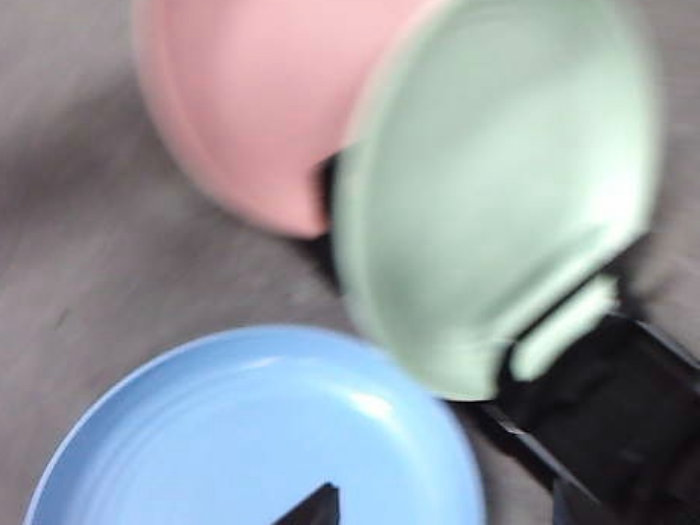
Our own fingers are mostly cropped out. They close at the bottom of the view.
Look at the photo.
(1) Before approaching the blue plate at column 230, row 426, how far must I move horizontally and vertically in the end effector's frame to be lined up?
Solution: 10.7 centimetres to the left, then 9.2 centimetres down
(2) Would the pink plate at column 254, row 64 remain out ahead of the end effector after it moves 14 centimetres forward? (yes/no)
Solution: yes
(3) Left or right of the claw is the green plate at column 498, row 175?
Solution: right
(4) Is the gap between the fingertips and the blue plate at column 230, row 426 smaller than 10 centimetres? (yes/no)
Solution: no
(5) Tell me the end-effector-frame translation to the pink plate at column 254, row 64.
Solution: 9.5 centimetres to the left, then 7.6 centimetres up, then 26.9 centimetres forward
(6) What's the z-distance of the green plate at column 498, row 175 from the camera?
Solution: 34.2 centimetres
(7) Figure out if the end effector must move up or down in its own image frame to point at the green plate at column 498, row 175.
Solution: up
